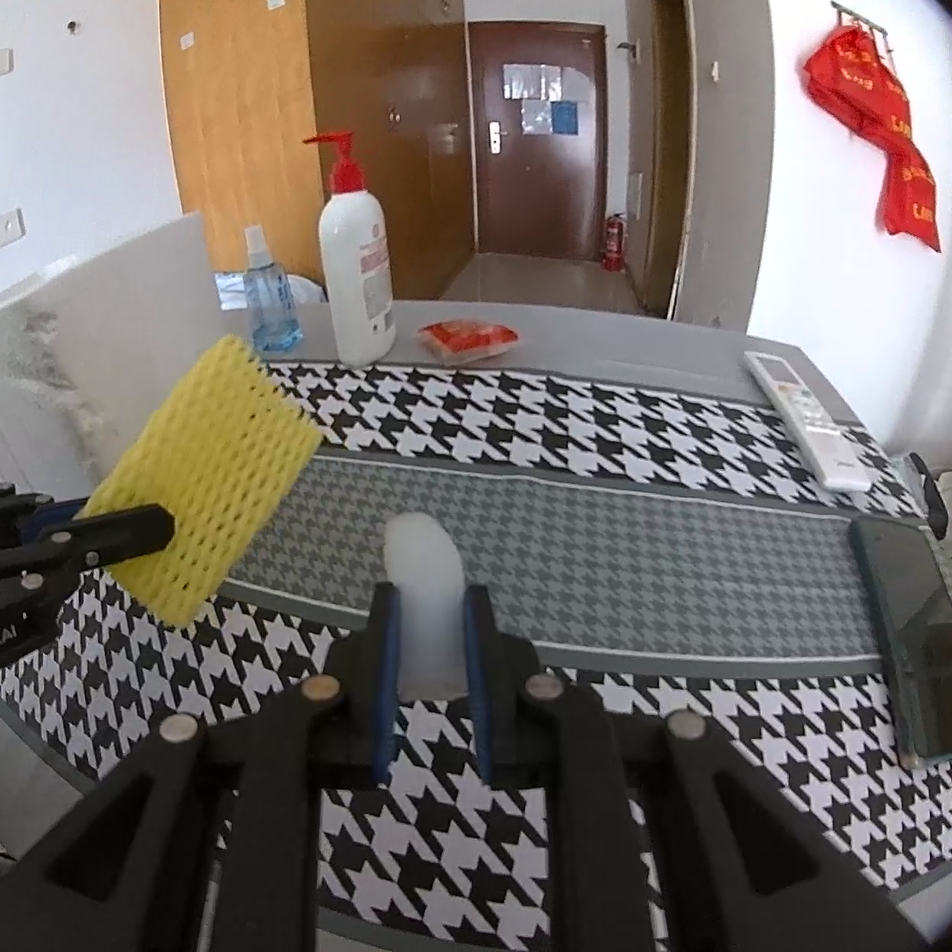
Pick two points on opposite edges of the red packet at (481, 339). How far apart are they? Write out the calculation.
Actual size ≈ 8.2 cm
Endpoints: (424, 344), (519, 336)
Apparent size = √((519 - 424)² + (344 - 336)²) = 95 px
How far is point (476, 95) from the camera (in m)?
2.67
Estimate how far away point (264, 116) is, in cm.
106.7
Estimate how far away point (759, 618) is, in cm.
17.7
